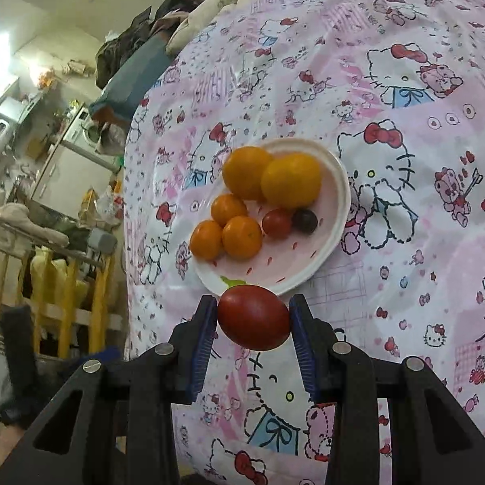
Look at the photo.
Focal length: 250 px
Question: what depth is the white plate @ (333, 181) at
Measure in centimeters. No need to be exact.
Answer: ~23 cm

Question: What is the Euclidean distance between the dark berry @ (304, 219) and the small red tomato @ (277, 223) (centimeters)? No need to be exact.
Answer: ~3 cm

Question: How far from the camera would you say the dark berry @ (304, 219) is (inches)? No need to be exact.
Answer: ~9 in

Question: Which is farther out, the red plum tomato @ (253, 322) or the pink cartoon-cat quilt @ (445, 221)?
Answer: the pink cartoon-cat quilt

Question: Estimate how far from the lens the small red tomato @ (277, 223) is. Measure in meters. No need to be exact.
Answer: ~0.24 m

